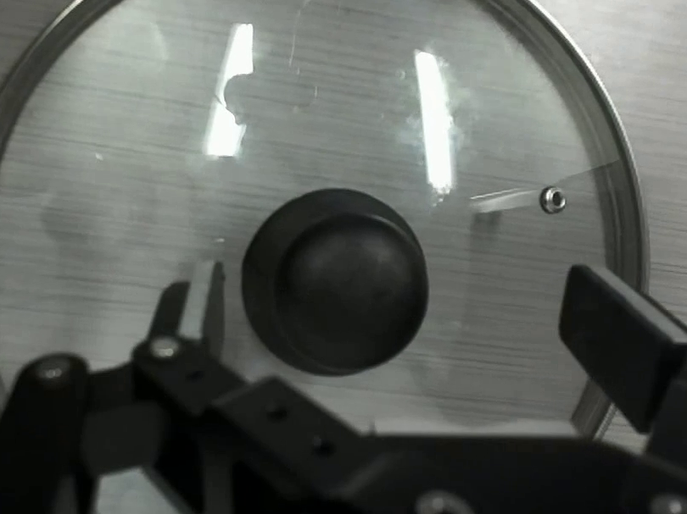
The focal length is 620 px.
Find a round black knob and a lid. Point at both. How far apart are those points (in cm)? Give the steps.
Round black knob: at (335, 268), depth ≈ 17.9 cm
Lid: at (304, 110), depth ≈ 22.4 cm
Gap across the image ≈ 5.4 cm
Depth gap = 22.4 - 17.9 = 4.5 cm
Total distance = sqrt(gap across the image^2 + depth gap^2) = sqrt(5.4^2 + 4.5^2) = 7.0 cm
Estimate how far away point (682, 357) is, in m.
0.120
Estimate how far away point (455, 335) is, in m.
0.234
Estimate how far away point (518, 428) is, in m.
0.237
